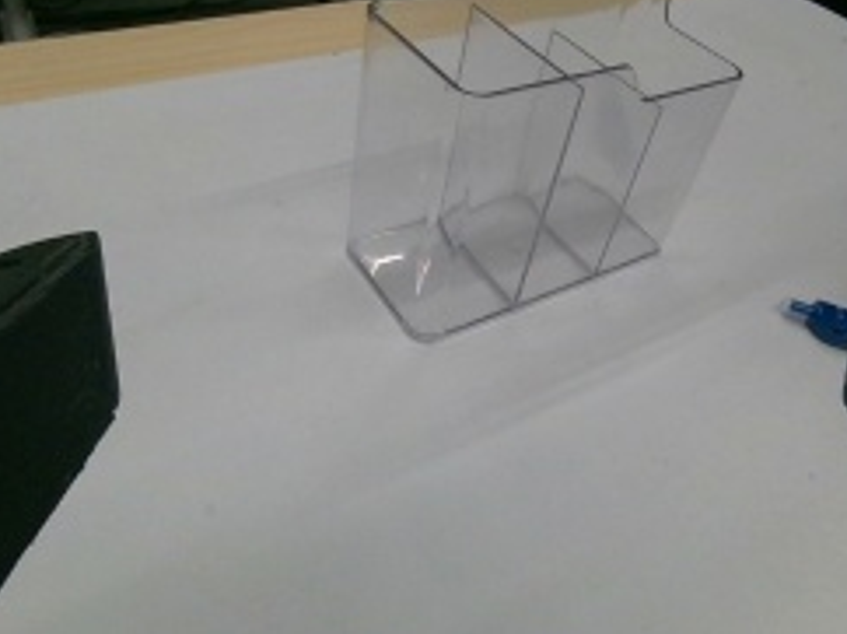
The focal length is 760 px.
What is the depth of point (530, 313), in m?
0.29
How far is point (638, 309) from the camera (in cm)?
29.9
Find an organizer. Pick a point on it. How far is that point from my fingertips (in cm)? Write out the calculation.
Where the fingertips would meet: pixel (498, 265), depth ≈ 11.2 cm
Organizer: pixel (540, 99), depth ≈ 21.7 cm
Ahead = object depth − fingertip depth = 21.7 − 11.2 = 10.5 cm
Right of the fingertips ≈ 2.2 cm
Down from the fingertips ≈ -4.6 cm
Straight-line distance = √(ahead² + right² + down²) = √(10.5² + 2.2² + (-4.6)²) = 11.7 cm
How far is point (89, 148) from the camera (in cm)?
32.8
